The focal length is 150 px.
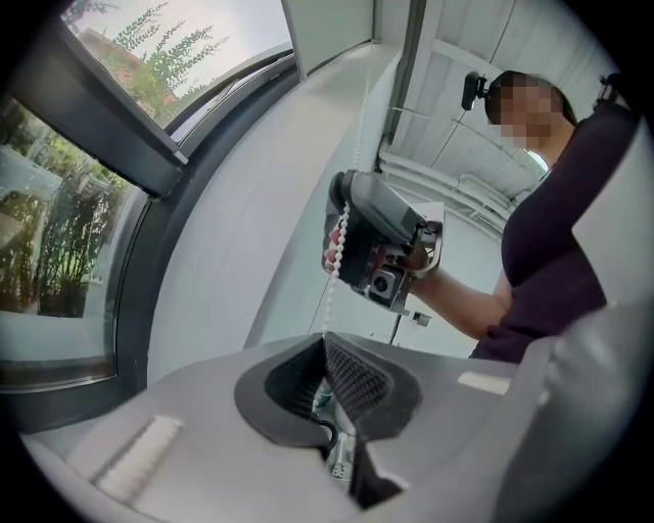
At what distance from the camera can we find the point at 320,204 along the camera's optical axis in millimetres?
265

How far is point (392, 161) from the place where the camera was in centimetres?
152.7

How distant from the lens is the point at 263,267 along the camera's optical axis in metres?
0.205

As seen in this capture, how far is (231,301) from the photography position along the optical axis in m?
0.201

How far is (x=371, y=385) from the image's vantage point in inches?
2.39

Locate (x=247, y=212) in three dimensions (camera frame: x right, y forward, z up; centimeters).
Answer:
(-12.1, 22.6, 7.4)

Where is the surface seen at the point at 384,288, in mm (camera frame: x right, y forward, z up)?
(69, 166, -33)

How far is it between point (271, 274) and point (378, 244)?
14.4 centimetres

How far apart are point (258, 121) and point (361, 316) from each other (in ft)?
5.842

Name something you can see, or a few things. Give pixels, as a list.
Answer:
- chain (331, 291)

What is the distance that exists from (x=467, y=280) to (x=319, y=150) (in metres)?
2.485

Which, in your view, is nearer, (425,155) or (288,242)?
(288,242)

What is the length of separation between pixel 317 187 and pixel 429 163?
230.1cm

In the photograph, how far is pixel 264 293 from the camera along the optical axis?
0.197 meters

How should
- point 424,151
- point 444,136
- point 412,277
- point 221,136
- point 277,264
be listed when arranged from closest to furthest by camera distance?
point 412,277 → point 277,264 → point 221,136 → point 444,136 → point 424,151

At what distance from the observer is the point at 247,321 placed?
0.192 meters

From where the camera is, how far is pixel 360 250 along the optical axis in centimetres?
18.3
